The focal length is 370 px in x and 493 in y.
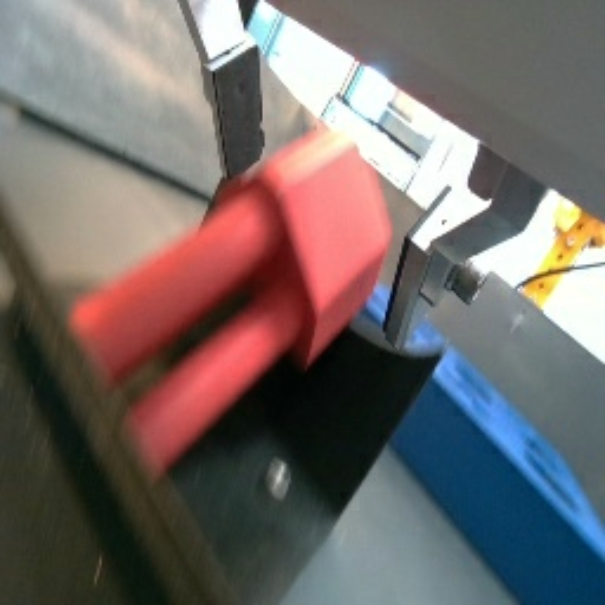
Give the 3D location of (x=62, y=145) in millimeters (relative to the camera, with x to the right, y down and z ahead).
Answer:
(-163, -83, 255)

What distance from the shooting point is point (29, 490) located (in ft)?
0.301

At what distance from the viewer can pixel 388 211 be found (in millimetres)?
588

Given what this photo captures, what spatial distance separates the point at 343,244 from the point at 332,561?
93 mm

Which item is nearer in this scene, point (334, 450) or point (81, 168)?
point (334, 450)

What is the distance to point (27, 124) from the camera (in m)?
0.240

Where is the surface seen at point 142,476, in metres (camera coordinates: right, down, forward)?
(-0.028, 0.024, 0.068)

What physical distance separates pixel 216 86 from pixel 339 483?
0.133 m

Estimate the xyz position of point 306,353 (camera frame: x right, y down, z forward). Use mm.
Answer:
(4, 14, 132)

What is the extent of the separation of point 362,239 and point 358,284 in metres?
0.012

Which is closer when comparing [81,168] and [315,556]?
[315,556]

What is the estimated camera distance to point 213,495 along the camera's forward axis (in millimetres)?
118

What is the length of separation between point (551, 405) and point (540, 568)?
0.324 metres

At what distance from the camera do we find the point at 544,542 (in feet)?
0.701

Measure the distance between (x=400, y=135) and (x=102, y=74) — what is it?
2.359m

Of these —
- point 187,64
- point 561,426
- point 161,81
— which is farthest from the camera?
point 561,426

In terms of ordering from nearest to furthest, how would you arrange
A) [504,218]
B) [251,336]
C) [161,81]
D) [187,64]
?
1. [504,218]
2. [251,336]
3. [161,81]
4. [187,64]

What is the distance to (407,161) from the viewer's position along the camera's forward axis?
2328 millimetres

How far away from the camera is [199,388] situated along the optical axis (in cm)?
10.6

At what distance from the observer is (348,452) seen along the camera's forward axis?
14.9 cm

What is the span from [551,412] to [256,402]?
47.1 centimetres

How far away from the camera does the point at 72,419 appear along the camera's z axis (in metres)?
0.107

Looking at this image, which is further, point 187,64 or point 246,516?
point 187,64
